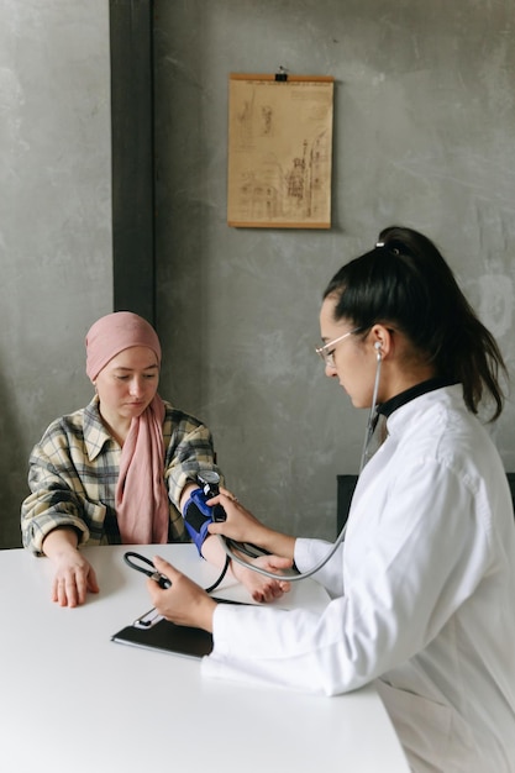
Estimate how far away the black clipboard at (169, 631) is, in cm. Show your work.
Edge pixels: (120, 630), (247, 605)
Physical span: about 19.9 cm
Span in the image = sqrt((247 - 120)^2 + (630 - 605)^2) = 129 px
Focal length: about 820 px
Depth = focal length * physical span / span in the image = 820 * 19.9 / 129 = 126.5 cm
